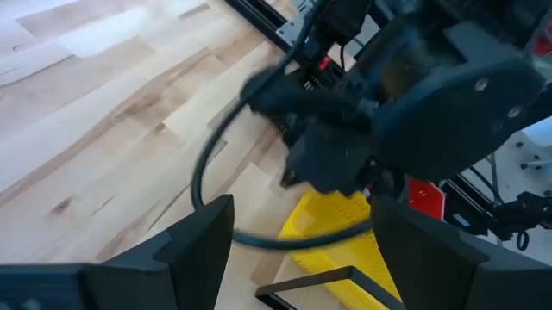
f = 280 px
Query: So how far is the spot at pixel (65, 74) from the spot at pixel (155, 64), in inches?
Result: I get 5 inches.
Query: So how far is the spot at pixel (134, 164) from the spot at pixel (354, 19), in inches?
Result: I get 17 inches.
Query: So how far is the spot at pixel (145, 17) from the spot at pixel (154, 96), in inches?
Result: I get 6 inches.
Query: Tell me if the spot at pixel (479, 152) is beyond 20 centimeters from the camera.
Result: No.
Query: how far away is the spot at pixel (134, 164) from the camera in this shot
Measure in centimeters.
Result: Around 35 centimeters.
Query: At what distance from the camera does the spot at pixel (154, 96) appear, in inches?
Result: Close to 16 inches.
